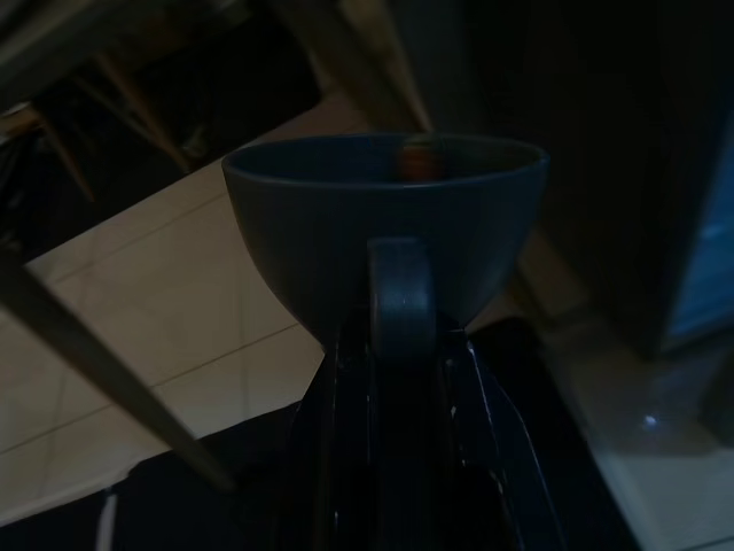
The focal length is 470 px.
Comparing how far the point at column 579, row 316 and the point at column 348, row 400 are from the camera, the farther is the point at column 579, row 316.
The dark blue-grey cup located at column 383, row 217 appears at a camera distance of 10 cm.
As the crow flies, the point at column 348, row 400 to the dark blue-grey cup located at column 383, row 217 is 4 cm.
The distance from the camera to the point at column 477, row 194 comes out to 10 cm.
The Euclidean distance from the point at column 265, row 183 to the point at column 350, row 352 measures 5 cm.
